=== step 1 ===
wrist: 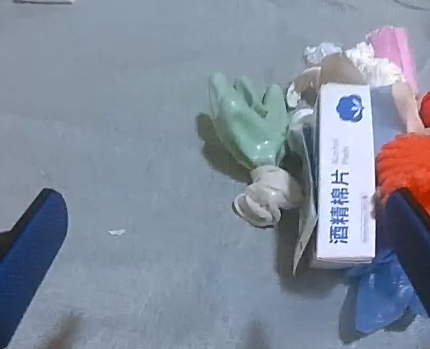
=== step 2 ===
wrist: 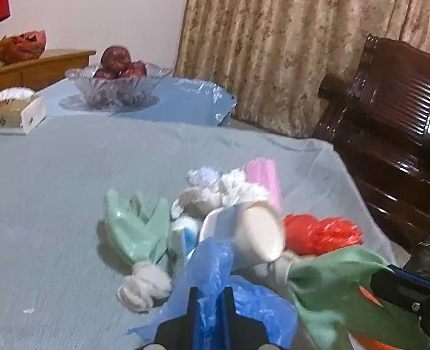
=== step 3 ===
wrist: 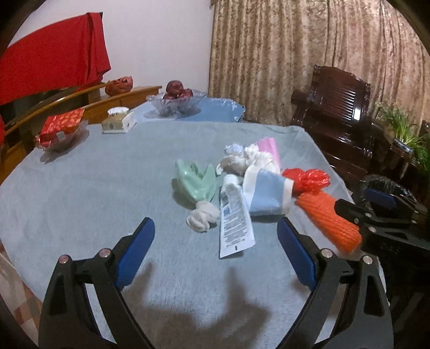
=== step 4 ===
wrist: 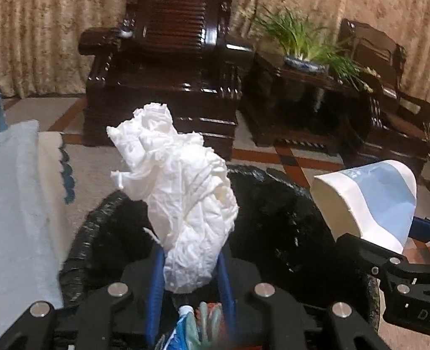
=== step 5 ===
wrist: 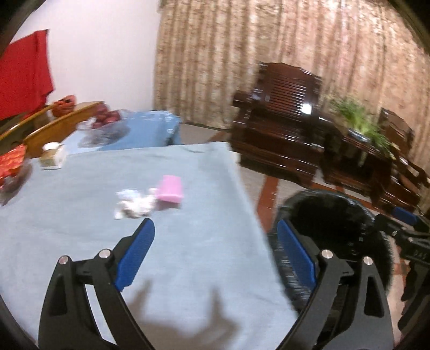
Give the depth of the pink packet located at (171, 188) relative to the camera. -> The pink packet located at (171, 188) sits about 314 millimeters away.
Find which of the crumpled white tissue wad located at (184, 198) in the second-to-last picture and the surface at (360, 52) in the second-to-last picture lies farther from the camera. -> the surface at (360, 52) in the second-to-last picture
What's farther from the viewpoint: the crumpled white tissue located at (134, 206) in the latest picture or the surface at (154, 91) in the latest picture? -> The surface at (154, 91) in the latest picture is farther.
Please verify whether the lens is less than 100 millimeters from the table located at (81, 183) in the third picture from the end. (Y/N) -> N.
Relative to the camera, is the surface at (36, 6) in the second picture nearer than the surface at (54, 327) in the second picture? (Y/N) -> N.
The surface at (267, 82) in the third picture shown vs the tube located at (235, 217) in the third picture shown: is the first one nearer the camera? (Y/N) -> N.
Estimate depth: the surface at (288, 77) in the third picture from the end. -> Around 1708 millimeters.
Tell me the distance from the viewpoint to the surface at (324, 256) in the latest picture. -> It's 63 millimeters away.
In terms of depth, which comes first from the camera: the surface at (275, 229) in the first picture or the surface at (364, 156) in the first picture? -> The nearer one is the surface at (364, 156) in the first picture.
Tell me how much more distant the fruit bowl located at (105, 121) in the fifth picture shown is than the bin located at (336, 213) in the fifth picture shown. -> Just about 194 millimeters.
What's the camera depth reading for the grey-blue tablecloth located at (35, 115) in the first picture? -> 354 millimeters from the camera.
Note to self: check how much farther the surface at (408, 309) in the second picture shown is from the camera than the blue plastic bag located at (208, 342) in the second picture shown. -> Just about 23 millimeters.
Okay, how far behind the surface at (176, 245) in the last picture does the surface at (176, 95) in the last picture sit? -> 1943 millimeters behind.
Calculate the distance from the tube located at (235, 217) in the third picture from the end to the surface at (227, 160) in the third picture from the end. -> About 122 millimeters apart.
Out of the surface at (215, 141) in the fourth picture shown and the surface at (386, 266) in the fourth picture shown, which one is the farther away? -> Farther: the surface at (215, 141) in the fourth picture shown
